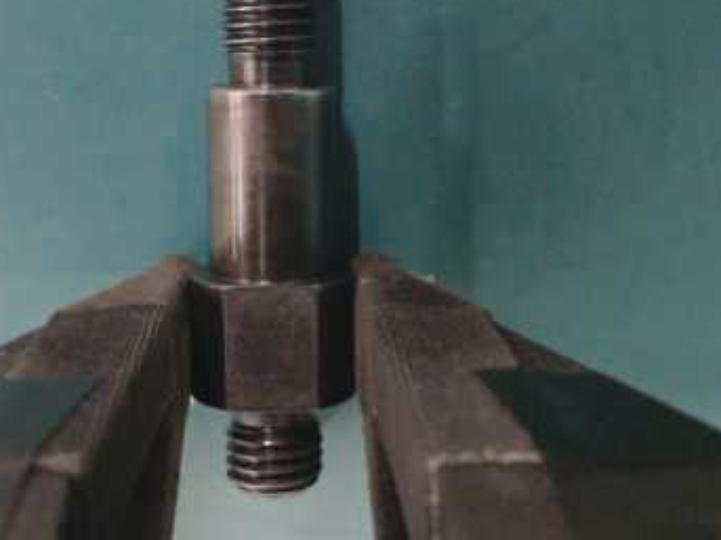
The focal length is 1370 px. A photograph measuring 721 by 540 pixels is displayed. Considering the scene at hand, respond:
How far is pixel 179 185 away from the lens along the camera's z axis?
0.14m

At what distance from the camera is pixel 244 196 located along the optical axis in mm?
148

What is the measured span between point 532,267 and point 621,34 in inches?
1.03

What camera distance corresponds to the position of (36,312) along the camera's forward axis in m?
0.14

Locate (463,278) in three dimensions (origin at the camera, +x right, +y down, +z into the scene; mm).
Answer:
(11, 1, 148)

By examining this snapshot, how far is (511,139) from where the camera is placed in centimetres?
14.4

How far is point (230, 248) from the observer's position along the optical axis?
0.493 ft

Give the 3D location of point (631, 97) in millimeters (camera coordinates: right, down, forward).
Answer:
(28, -18, 145)

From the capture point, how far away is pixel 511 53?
14.2 centimetres

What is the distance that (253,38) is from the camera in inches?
5.80

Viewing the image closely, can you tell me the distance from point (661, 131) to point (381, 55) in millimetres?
31

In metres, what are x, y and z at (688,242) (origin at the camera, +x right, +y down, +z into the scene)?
(0.036, -0.003, 0.150)

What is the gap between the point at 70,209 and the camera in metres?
0.14

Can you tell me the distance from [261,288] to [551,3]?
0.04m

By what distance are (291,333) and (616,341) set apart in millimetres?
36

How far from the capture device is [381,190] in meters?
0.14
